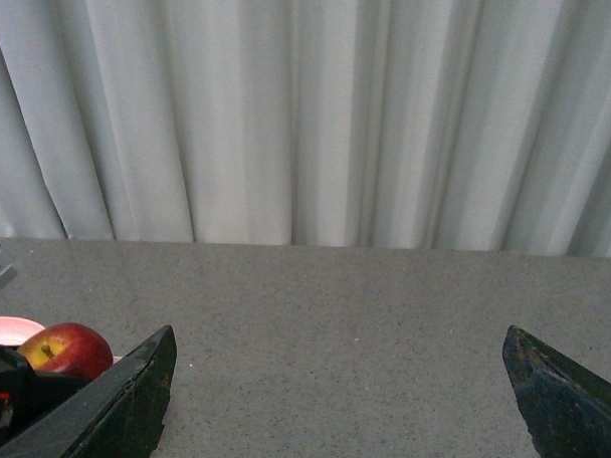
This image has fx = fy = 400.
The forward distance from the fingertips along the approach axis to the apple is 0.163 m.
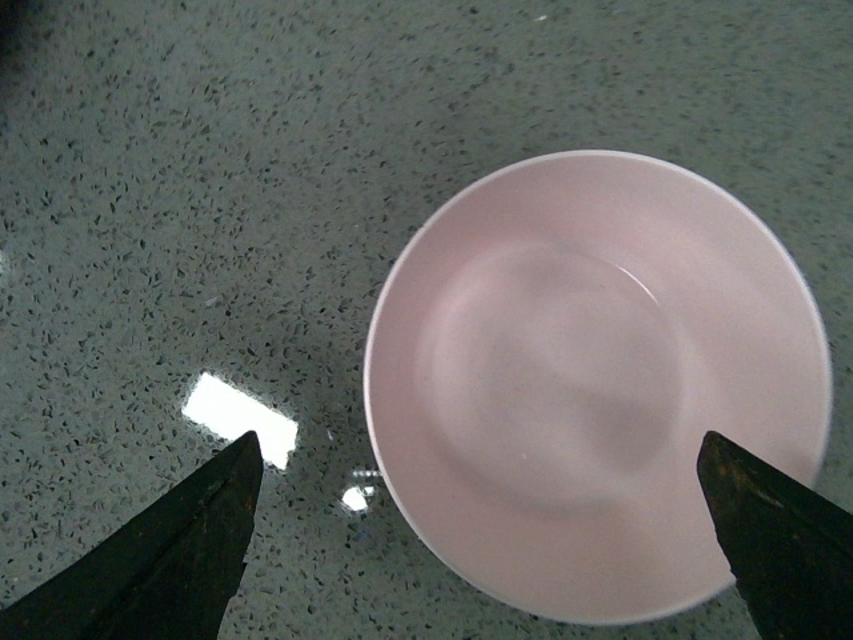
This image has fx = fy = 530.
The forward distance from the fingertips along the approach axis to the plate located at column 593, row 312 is 0.074 m.
